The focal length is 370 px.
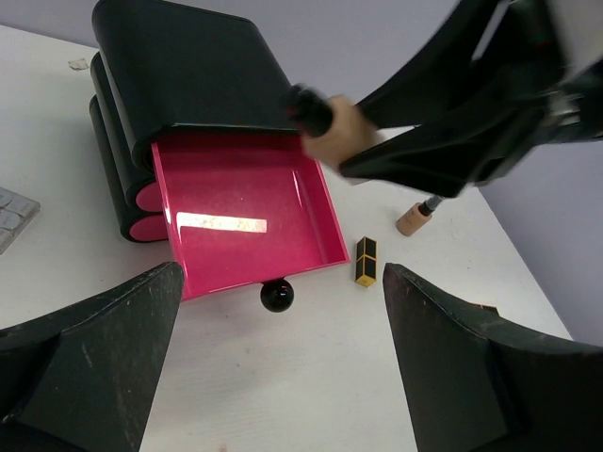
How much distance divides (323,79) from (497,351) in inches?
29.11

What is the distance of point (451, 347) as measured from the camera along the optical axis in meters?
0.085

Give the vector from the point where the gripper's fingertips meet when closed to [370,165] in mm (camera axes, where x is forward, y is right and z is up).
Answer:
(85, 54, 58)

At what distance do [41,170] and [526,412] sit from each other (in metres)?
0.501

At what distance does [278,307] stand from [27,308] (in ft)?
0.776

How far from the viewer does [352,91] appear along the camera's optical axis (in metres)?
0.777

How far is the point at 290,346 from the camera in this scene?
439mm

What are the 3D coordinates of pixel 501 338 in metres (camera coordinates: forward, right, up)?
(0.073, 0.041, -0.022)

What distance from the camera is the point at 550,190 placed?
0.799 metres

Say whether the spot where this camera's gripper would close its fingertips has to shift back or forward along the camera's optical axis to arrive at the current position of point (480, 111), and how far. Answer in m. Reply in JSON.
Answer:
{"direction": "forward", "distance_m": 0.025}

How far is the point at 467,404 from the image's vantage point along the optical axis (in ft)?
0.252

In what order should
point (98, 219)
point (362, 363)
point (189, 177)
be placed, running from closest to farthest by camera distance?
point (189, 177)
point (98, 219)
point (362, 363)

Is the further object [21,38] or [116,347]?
[21,38]

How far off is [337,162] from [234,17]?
305 millimetres

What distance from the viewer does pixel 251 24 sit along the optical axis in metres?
0.452

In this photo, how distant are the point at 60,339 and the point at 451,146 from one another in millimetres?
205

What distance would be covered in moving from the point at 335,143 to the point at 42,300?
31.8 centimetres

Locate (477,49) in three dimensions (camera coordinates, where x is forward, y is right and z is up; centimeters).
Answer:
(20.0, 10.0, 9.9)

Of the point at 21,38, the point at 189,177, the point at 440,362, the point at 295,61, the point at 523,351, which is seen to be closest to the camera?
the point at 523,351

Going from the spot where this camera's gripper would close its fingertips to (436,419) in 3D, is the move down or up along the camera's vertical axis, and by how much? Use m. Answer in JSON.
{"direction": "down", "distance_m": 0.032}

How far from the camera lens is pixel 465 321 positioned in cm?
8.5

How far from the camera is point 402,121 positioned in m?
0.250

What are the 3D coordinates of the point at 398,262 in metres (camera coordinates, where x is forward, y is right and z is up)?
(0.605, 0.169, -0.053)

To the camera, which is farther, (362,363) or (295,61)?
(295,61)

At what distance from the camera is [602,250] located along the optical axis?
28.25 inches

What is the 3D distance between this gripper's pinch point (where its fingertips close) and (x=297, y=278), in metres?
0.353

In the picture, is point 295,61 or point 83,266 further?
point 295,61
